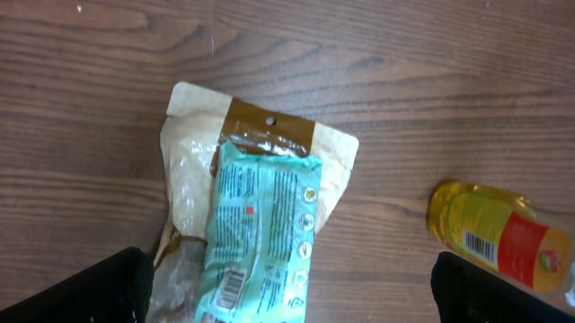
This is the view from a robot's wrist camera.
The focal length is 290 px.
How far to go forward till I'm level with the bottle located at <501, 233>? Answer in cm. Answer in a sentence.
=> Counting only the direction the gripper points, the bottle located at <501, 233> is ahead of the jaw tips by 9.7 cm.
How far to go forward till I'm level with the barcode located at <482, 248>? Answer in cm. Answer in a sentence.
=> Counting only the direction the gripper points, the barcode located at <482, 248> is ahead of the jaw tips by 10.2 cm.
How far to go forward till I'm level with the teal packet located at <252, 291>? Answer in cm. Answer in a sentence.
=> Counting only the direction the gripper points, the teal packet located at <252, 291> is ahead of the jaw tips by 6.8 cm.
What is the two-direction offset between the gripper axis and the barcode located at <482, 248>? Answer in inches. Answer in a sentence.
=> To line the gripper up with the barcode located at <482, 248> in its own frame, it should move 5.9 in right and 3.4 in down.
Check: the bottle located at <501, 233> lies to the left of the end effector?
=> Nope
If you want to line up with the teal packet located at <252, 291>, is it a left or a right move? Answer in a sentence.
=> To line up with the teal packet located at <252, 291>, the gripper must shift left.
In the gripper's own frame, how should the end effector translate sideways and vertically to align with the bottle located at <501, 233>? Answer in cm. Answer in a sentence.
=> In the gripper's frame, pointing the fingers straight at the bottle located at <501, 233> calls for a shift of 15.7 cm right and 6.8 cm down.
